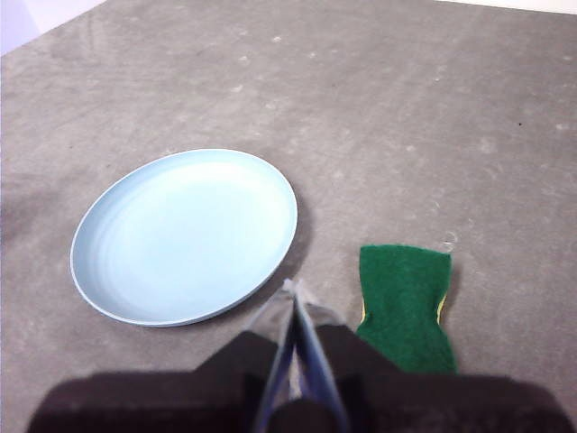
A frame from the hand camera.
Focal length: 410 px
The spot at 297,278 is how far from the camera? 34.1cm
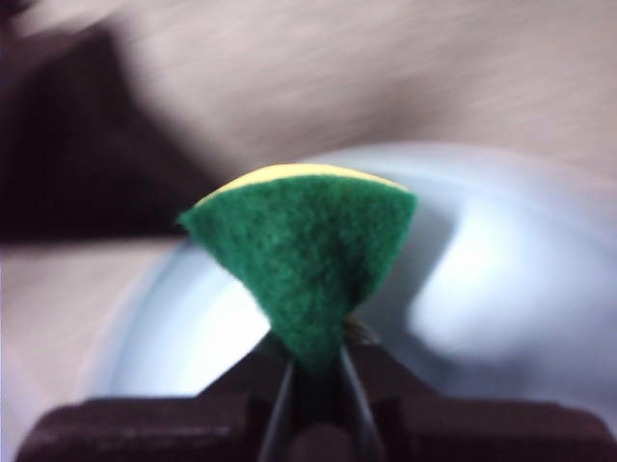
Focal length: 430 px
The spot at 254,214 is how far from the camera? 10.2cm
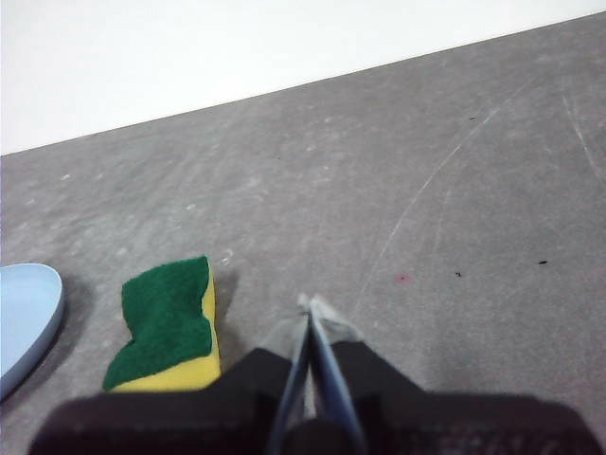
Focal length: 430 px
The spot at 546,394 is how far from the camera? 20.9cm
